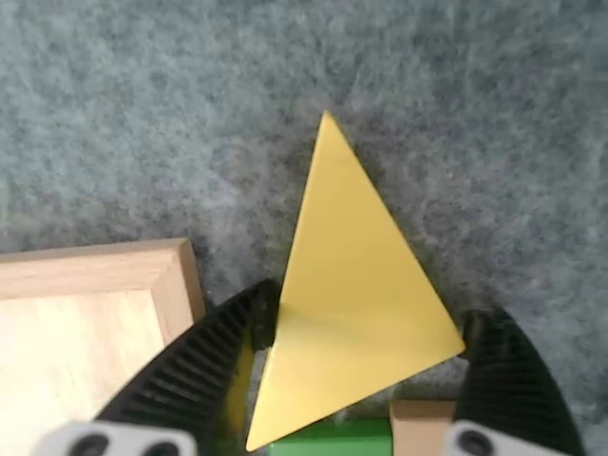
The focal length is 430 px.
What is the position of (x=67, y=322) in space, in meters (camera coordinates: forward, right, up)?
(0.119, -0.068, -0.026)

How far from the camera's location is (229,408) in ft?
0.283

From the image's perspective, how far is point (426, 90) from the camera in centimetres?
10.0

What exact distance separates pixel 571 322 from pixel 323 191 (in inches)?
2.94

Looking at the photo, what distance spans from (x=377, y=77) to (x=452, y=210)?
3.7 cm

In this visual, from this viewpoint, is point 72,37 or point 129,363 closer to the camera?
point 72,37

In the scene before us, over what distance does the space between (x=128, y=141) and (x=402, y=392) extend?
101 mm

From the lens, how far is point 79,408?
0.129 meters

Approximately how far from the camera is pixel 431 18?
0.314 feet

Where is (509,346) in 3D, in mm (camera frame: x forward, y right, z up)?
(96, 44, -26)

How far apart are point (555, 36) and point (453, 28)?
22mm

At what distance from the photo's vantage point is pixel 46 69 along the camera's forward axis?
0.104 metres

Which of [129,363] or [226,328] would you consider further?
[129,363]

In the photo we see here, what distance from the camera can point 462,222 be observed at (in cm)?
10.8

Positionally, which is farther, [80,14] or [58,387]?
[58,387]

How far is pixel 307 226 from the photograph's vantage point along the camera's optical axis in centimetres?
10.2

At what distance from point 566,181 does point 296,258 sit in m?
0.067

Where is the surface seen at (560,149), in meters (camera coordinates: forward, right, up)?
(0.101, 0.058, 0.019)

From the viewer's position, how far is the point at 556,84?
0.098m

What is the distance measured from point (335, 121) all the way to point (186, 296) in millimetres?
58

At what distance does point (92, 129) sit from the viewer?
0.108 meters
